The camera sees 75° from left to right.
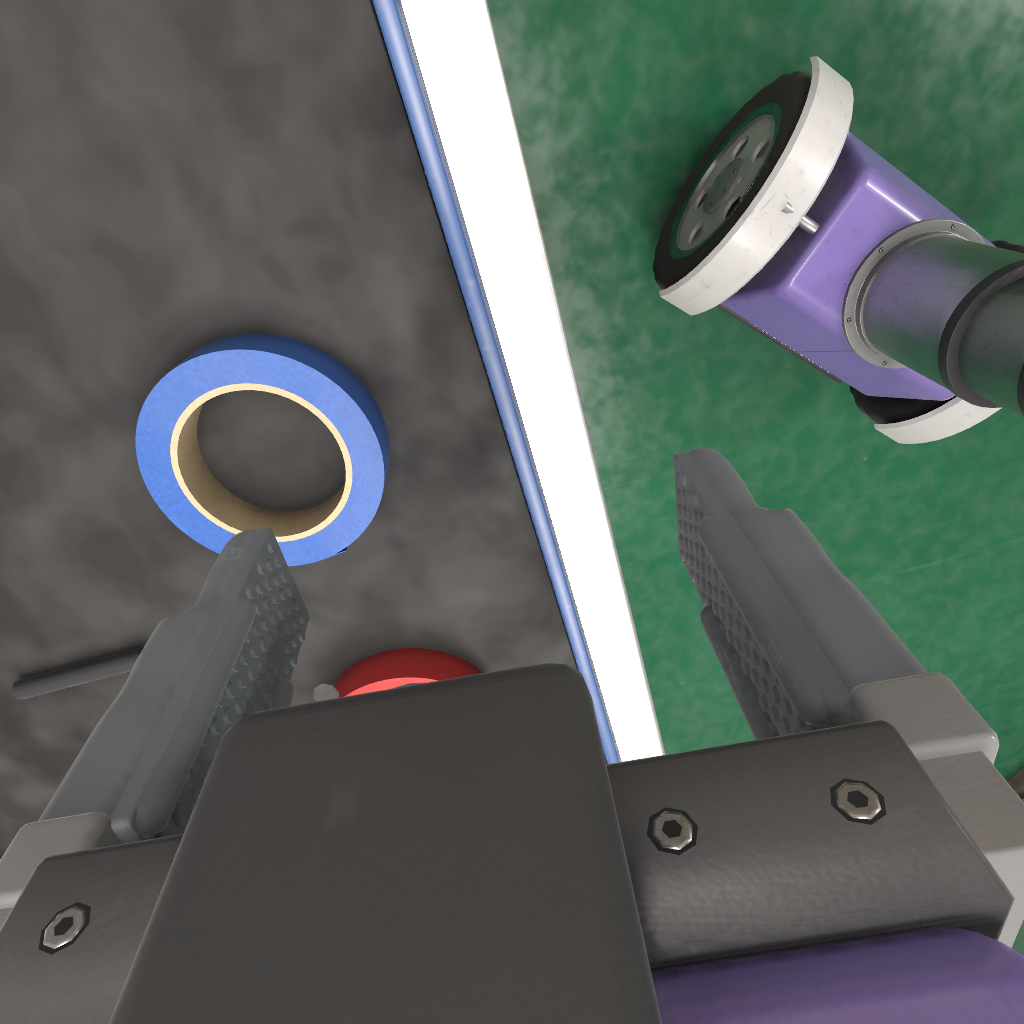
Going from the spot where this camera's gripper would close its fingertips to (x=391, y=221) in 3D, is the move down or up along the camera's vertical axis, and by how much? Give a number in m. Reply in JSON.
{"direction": "up", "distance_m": 0.130}

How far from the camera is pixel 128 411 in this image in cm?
31.8

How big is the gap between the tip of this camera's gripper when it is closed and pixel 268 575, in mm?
49

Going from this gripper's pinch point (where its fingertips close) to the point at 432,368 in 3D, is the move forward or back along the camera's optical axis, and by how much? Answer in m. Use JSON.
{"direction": "forward", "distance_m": 0.157}

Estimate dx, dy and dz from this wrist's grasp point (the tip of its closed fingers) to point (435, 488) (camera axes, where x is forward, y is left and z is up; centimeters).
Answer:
(19.0, 3.3, 1.9)

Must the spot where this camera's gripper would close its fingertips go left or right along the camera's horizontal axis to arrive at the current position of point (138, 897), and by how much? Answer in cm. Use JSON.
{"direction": "left", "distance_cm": 3.1}

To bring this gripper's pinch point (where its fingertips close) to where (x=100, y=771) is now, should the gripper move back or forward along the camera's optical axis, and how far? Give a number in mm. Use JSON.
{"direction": "back", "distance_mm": 62}

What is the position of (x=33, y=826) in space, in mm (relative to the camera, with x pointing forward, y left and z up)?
(88, 64, -42)

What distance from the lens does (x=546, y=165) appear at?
112.9 centimetres

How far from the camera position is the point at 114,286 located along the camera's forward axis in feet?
0.949

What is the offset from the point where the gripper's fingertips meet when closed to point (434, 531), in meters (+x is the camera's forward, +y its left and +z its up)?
(0.203, 0.035, -0.004)

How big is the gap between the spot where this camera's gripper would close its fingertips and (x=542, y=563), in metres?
0.220

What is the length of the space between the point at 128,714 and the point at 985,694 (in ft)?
7.471

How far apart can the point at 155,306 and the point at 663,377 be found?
1150 mm

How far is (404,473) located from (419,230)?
11.8 cm

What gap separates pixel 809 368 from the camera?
1.339m

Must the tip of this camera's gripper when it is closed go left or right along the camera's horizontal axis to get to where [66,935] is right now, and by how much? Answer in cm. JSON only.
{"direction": "left", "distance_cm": 3.6}

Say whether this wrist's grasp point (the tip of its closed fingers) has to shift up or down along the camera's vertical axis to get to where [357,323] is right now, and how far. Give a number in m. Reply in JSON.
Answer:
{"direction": "up", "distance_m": 0.093}

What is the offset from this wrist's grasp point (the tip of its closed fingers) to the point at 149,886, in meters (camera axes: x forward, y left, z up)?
(-0.090, 0.030, -0.032)

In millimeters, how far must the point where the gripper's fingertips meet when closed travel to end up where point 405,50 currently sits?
199
